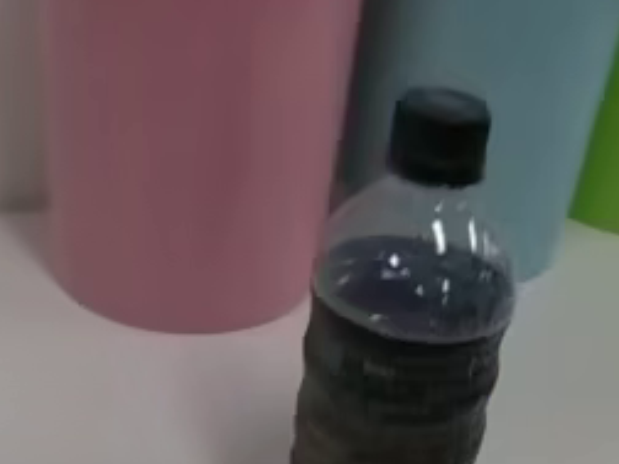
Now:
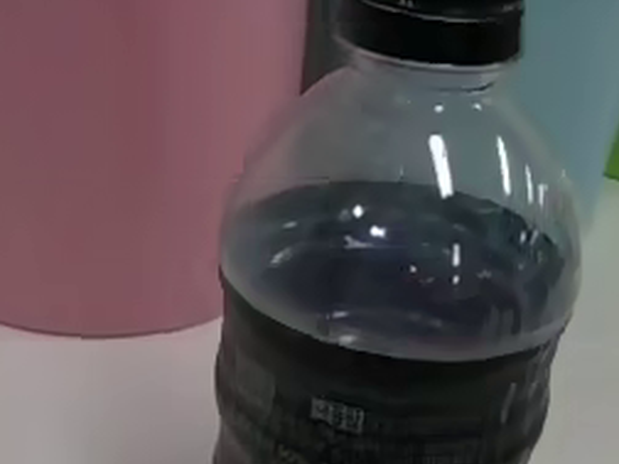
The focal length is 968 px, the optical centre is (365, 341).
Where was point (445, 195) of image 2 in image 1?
[441, 250]
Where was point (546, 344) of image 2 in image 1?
[494, 336]
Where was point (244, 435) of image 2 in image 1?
[323, 382]
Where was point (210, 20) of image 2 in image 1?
[280, 112]
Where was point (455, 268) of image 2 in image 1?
[444, 292]
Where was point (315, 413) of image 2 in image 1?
[365, 369]
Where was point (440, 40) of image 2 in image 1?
[439, 173]
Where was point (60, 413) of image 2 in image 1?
[165, 384]
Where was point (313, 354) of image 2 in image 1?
[365, 336]
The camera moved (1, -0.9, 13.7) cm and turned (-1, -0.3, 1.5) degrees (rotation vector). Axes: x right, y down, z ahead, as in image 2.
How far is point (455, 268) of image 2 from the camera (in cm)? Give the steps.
In image 1: (444, 292)
Lens distortion: small
Without the rotation = (444, 292) rotated by (1, 0.3, -1.5) degrees = (448, 273)
Parallax in x = 448 - 455 = -7 px, too small to triangulate
Depth ~ 15.9 cm
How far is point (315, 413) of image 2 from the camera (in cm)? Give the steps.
In image 1: (365, 369)
Lens distortion: small
Without the rotation = (365, 369) rotated by (1, 0.3, -1.5) degrees = (371, 352)
Parallax in y = 352 - 413 = -61 px
Pixels from centre = 352 - 341 = 11 px
Depth = (focal length * move down - pixels from centre * move ahead) / parallax = (968 * (-0.9) - 11 * 13.7) / (-61) = (-871.2 - 150.7) / (-61) = -1021.9 / (-61) = 16.8 cm
